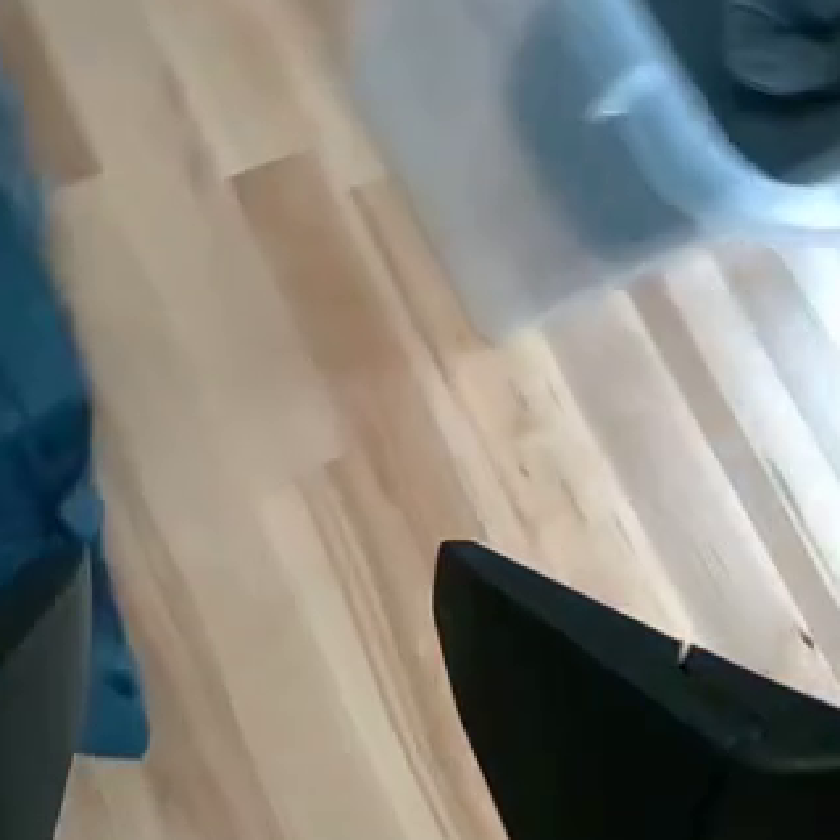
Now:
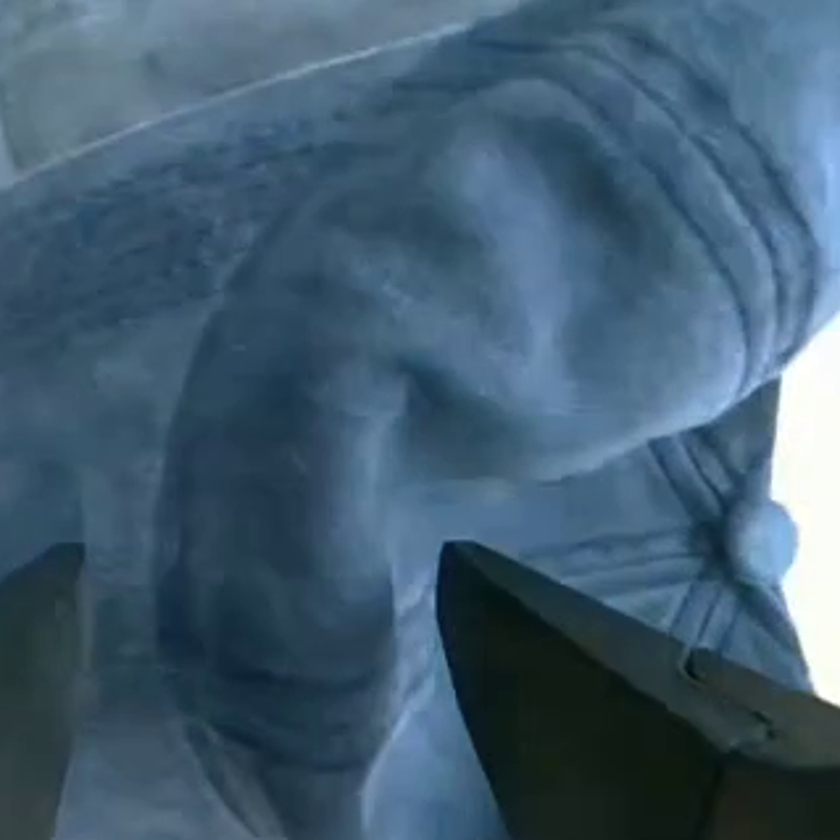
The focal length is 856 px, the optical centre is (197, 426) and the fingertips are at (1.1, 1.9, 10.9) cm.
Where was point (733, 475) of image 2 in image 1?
[64, 475]
